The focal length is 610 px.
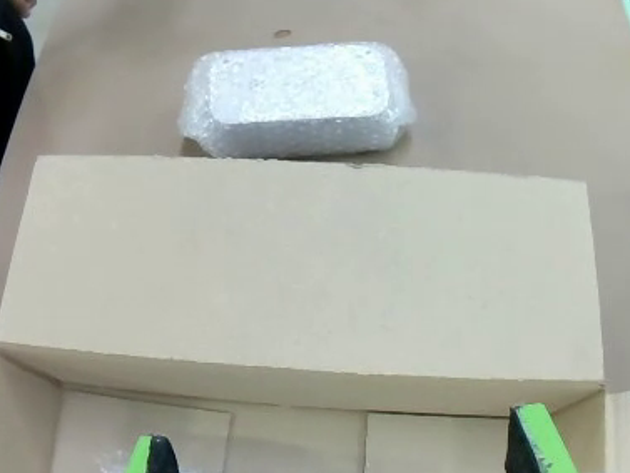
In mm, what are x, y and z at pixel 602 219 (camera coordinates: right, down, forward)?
(233, -15, 453)

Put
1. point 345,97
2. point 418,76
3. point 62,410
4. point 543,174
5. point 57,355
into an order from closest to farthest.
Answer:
point 57,355 → point 62,410 → point 345,97 → point 543,174 → point 418,76

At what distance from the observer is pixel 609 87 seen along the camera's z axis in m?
0.511

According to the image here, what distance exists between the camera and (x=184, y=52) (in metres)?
0.529

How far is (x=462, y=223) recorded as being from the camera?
0.330m

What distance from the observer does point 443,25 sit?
539mm

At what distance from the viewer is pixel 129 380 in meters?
0.358

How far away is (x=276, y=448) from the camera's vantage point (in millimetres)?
379

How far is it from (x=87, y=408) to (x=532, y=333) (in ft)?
0.971

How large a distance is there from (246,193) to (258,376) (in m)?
0.102

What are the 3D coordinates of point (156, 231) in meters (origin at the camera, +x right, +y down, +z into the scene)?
(-0.089, -0.003, 0.331)

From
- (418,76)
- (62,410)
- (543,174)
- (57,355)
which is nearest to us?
(57,355)

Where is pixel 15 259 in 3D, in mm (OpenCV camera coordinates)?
(-176, 12, 327)

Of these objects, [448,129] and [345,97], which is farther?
[448,129]

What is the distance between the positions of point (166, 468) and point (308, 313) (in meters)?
0.186

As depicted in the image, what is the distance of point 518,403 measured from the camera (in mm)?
338

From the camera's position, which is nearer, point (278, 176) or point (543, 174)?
point (278, 176)

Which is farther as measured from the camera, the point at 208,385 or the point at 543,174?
the point at 543,174

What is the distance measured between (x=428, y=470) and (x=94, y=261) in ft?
0.809

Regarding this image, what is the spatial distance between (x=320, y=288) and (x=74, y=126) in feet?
1.012

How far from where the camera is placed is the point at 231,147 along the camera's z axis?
0.454m

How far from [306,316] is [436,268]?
74mm

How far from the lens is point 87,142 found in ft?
1.608
